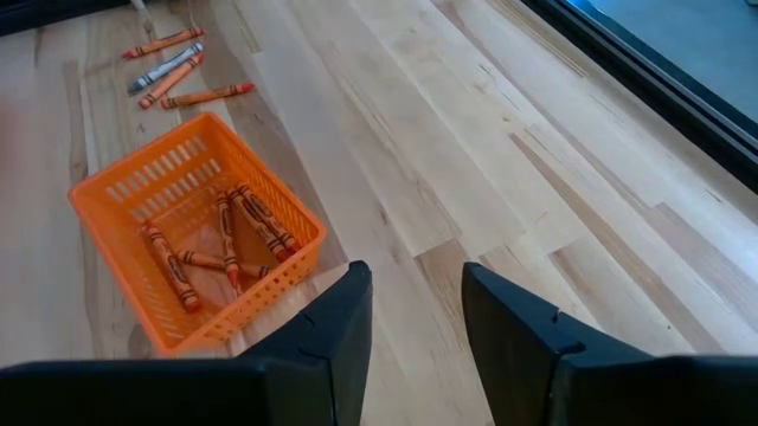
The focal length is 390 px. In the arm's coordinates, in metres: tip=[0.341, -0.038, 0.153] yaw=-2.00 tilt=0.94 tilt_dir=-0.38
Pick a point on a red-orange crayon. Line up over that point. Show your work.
Red-orange crayon: at (178, 75)
Spot straight below the gripper: (417, 380)
Gap right in the picture ≈ -0.242 m
Gap up in the picture ≈ 0.295 m
Picture right, in the arm's axes = (cos(yaw), sin(yaw)) = (cos(-2.00), sin(-2.00)) = (-0.416, -0.909)
Picture up, in the arm's axes = (-sin(yaw), cos(yaw)) = (0.909, -0.416)
Move = gap right × picture right + gap up × picture up = -0.242 × (-0.416, -0.909) + 0.295 × (0.909, -0.416) = (0.369, 0.097) m
Target = tip + move = (0.341, -0.038) + (0.369, 0.097) = (0.710, 0.059) m
Length of the move = √(0.369² + 0.097²) = 0.382 m
Lined up before the move (within 0.02 m)? 0.382 ≥ 0.02, so no
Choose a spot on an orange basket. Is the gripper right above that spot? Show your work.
Orange basket: at (156, 187)
Spot straight below the gripper: (417, 380)
Gap right in the picture ≈ -0.199 m
Gap up in the picture ≈ 0.133 m
Picture right, in the arm's axes = (cos(yaw), sin(yaw)) = (cos(-2.00), sin(-2.00)) = (-0.416, -0.909)
Picture up, in the arm's axes = (-sin(yaw), cos(yaw)) = (0.909, -0.416)
Move = gap right × picture right + gap up × picture up = -0.199 × (-0.416, -0.909) + 0.133 × (0.909, -0.416) = (0.204, 0.126) m
Target = tip + move = (0.341, -0.038) + (0.204, 0.126) = (0.545, 0.088) m
Length of the move = √(0.204² + 0.126²) = 0.240 m
Lined up (within 0.02 m)? 0.240 ≥ 0.02, so no
